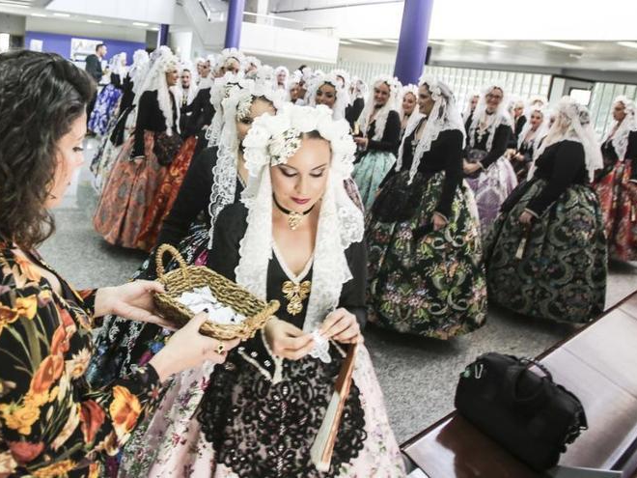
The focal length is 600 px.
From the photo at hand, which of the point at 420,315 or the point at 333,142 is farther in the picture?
the point at 420,315

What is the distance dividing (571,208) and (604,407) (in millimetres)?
2079

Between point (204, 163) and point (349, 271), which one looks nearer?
point (349, 271)

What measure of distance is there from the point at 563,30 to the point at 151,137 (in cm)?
846

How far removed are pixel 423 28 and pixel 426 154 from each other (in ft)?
10.3

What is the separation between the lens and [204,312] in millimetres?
1238

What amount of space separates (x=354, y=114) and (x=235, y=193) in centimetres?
463

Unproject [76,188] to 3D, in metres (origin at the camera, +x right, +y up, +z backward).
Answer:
(-2.72, 0.57, -6.75)

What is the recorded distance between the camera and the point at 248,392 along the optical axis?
1.51 metres

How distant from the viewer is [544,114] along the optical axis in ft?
22.2

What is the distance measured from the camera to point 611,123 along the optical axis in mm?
5563

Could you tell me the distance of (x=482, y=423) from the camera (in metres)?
2.18

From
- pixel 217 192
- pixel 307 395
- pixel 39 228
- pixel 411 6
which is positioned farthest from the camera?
pixel 411 6

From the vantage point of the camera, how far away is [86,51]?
20524 millimetres

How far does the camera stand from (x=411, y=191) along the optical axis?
3.61 m

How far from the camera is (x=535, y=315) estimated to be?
413 cm

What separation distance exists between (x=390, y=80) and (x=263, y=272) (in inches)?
164

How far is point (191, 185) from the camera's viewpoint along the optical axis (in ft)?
8.05

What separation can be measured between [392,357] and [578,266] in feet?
4.99

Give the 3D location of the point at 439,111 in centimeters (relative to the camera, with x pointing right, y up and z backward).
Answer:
(71, 75, -354)

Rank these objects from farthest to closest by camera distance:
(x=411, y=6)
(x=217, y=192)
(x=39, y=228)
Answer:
1. (x=411, y=6)
2. (x=217, y=192)
3. (x=39, y=228)

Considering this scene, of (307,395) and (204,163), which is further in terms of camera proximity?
(204,163)

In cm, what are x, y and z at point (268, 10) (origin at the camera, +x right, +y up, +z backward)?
(-164, 752, -1978)
